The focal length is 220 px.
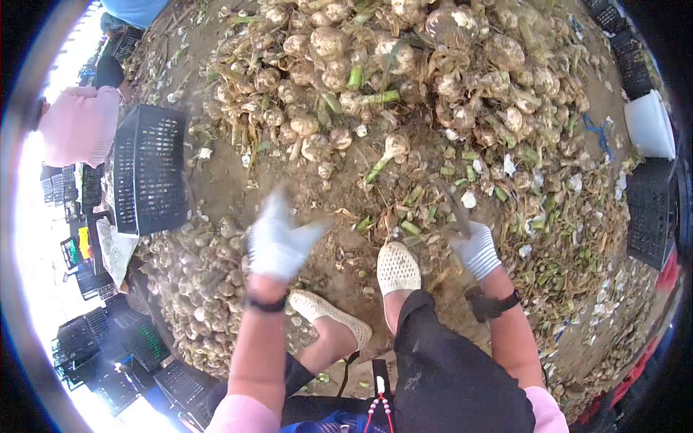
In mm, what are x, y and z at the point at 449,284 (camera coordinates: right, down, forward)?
(218, 159, 462)

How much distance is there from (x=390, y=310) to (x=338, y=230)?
21.6cm

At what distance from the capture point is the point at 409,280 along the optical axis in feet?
1.483

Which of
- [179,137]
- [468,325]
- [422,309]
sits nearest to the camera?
[422,309]

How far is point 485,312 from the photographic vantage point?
0.317 m

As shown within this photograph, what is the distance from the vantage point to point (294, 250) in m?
0.279

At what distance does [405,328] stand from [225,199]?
0.598m

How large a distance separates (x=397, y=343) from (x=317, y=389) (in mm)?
638

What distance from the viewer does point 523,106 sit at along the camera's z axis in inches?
10.38

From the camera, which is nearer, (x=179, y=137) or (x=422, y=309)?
(x=422, y=309)

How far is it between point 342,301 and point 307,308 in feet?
0.299

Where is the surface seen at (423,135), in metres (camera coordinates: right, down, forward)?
(0.147, -0.174, 0.438)

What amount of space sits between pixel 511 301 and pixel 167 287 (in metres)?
0.928

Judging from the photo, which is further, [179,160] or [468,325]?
[179,160]

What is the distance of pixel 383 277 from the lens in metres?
0.457

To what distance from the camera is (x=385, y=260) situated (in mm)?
456

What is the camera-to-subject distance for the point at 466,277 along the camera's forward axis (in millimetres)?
461

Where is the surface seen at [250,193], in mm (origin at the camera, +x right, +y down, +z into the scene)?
(-290, -62, 565)

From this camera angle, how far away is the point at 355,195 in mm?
491

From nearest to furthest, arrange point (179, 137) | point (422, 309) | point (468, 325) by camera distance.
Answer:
point (422, 309), point (468, 325), point (179, 137)

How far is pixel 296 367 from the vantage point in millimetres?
388

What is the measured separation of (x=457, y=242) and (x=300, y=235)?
251 mm
